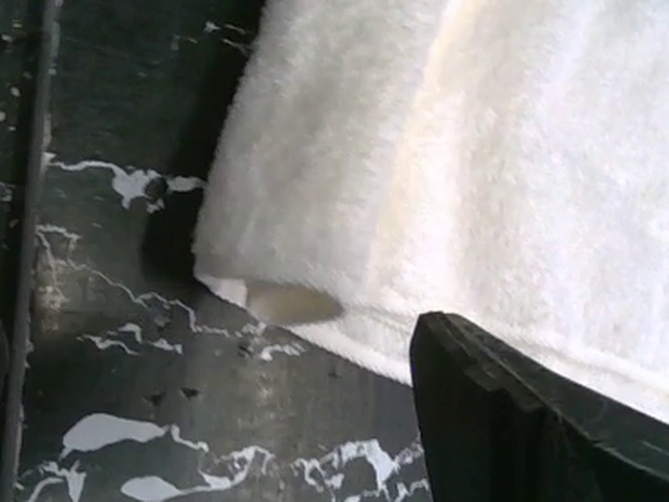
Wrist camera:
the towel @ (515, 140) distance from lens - 25.4 cm
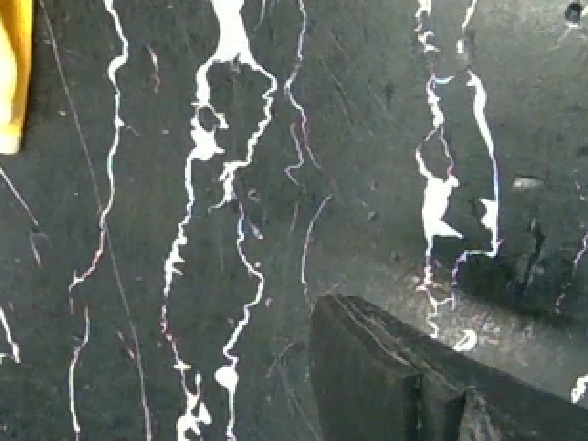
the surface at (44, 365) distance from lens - 27.2 cm
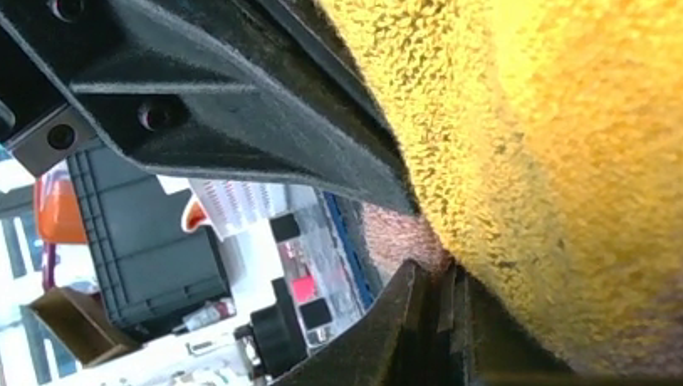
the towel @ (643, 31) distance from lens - 5.2 cm
